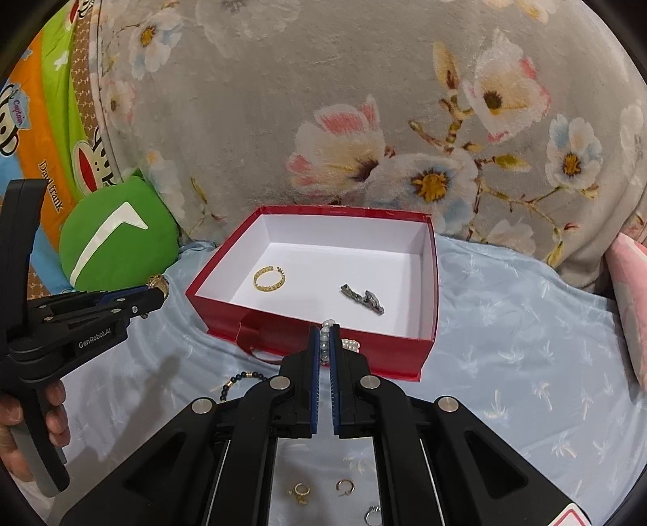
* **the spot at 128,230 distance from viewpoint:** 45 centimetres
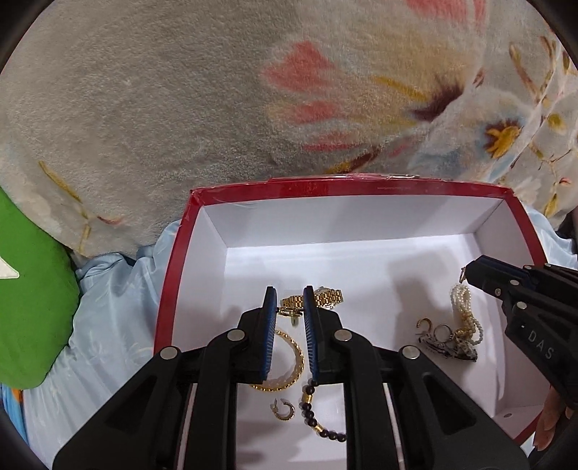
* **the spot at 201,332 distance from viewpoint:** 15 centimetres
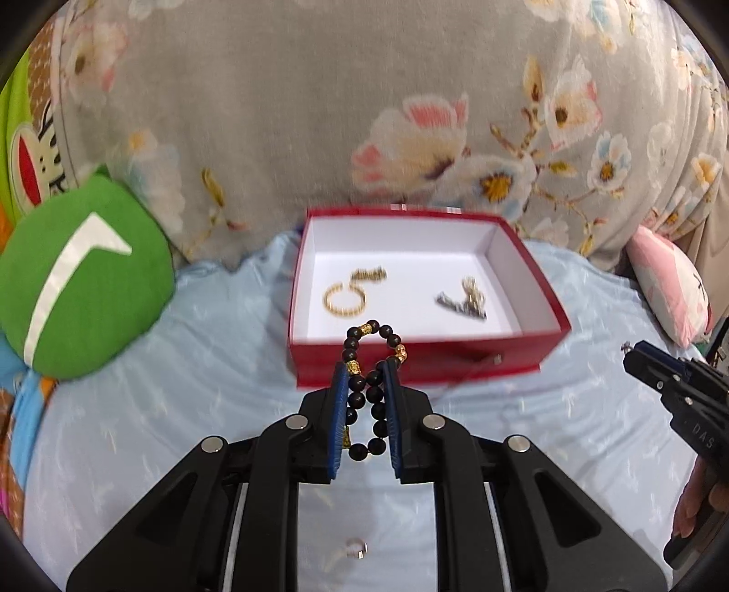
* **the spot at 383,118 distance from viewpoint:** 34 centimetres
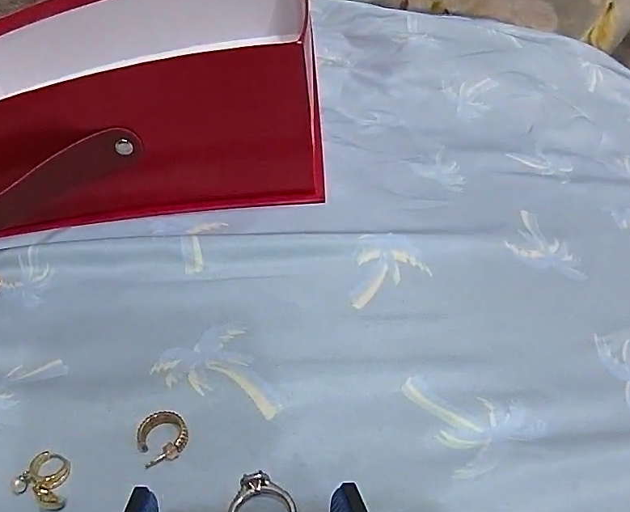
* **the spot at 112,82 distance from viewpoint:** 22 centimetres
